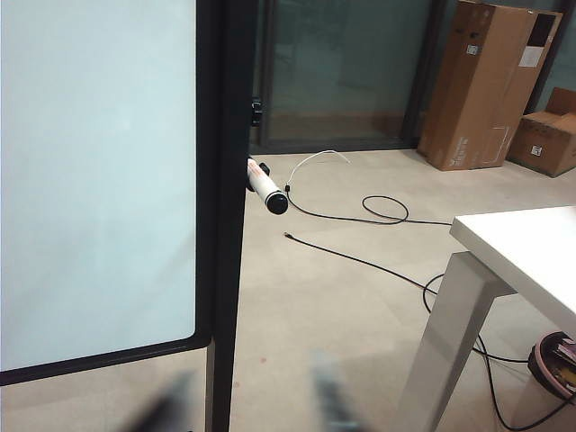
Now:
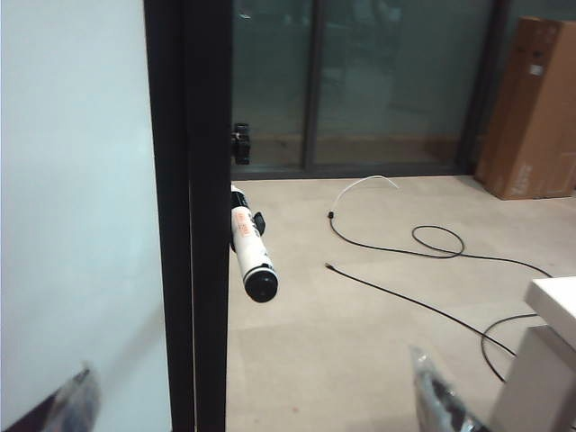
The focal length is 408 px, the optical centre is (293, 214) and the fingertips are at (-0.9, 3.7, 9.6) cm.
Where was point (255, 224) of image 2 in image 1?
[262, 170]
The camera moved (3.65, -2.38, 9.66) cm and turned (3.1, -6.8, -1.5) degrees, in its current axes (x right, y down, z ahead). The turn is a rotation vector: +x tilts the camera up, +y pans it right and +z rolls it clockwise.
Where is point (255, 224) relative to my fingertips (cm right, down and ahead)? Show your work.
Match in image 1: (262, 170)
Lens distortion: small
Without the rotation = (262, 170) rotated by (-3.1, 6.8, 1.5) degrees = (311, 192)
Parallax in x = 311 - 255 = 56 px
Pixels from centre = 311 - 293 = 18 px
Depth = (focal length × move right - pixels from centre × move ahead) / parallax = (408 × 3.65 - 18 × 9.66) / 56 = (1489.2 - 173.88) / 56 = 1315.32 / 56 = 23.5 cm
Right of the camera = (x - centre x) × depth / focal length = (255 - 293) × 23.5 / 408 = -2.2 cm
Down from the camera = (y - centre y) × depth / focal length = (224 - 214) × 23.5 / 408 = 0.6 cm
Offset = (right, down, depth) - fingertips = (-2.2, 0.6, 23.5) - (-0.9, 3.7, 9.6) = (-1.3, -3.1, 13.9) cm
If I closed now, would that point be between the fingertips? no
